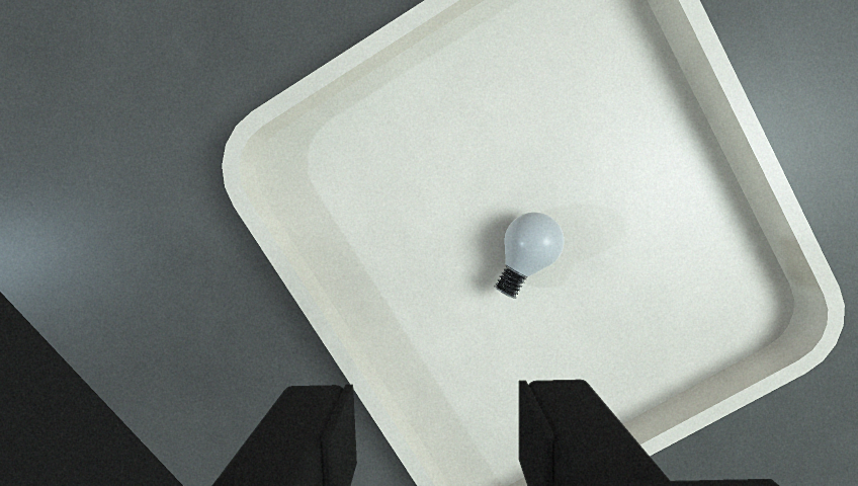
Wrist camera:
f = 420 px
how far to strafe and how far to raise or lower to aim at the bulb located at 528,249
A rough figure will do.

41 mm to the right / 28 mm up

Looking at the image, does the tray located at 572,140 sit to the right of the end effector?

yes

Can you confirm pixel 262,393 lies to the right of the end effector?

no

